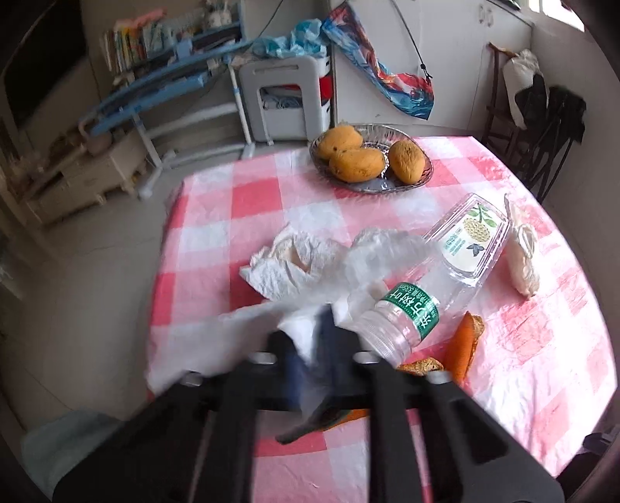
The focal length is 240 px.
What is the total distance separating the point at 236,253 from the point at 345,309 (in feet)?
0.417

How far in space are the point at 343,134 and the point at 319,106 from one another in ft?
2.628

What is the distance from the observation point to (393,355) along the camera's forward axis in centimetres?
11.8

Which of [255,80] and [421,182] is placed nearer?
[421,182]

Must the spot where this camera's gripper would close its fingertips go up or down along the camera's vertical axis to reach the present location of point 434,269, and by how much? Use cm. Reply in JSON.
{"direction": "up", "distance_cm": 2.4}

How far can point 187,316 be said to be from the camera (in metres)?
0.184

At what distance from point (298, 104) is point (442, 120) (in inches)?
31.26

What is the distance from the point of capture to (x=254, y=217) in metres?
0.246

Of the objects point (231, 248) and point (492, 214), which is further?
point (231, 248)

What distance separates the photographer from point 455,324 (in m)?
0.163

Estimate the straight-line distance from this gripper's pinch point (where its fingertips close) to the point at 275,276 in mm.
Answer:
49

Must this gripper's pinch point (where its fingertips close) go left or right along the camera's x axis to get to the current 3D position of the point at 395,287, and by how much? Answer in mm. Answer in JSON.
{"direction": "right", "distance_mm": 57}

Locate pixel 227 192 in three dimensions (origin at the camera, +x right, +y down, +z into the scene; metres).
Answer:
(-0.099, -0.073, 0.274)

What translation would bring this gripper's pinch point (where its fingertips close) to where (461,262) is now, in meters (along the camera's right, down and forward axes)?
(0.100, -0.028, 0.002)

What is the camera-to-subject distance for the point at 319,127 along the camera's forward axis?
3.281 feet

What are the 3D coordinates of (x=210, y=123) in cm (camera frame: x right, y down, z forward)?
(-58.5, -77.0, 119.9)

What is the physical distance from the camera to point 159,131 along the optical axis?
3.329 ft

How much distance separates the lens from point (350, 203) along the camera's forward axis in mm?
248

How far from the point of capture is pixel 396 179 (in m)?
0.258

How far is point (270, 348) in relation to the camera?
8.7 centimetres

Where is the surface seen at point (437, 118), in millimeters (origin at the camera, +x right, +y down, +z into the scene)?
(708, -730, 1022)

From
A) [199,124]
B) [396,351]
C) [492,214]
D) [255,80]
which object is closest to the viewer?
[396,351]

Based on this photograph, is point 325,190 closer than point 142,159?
Yes

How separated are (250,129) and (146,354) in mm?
1197

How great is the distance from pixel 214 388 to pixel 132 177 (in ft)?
5.112

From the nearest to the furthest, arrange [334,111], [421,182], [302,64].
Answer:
1. [421,182]
2. [302,64]
3. [334,111]

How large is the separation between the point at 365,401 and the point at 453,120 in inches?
58.15
